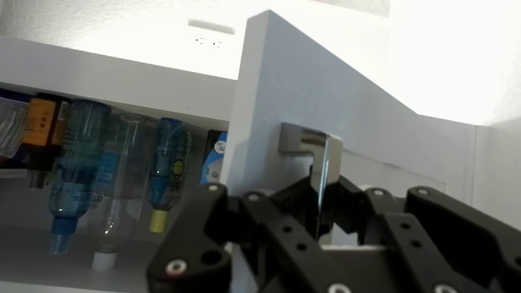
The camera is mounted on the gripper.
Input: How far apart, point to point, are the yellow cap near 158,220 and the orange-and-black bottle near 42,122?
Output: 22.1 centimetres
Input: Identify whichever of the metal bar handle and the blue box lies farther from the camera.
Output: the blue box
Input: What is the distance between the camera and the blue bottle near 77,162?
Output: 39.2 centimetres
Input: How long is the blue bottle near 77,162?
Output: 20.0 centimetres
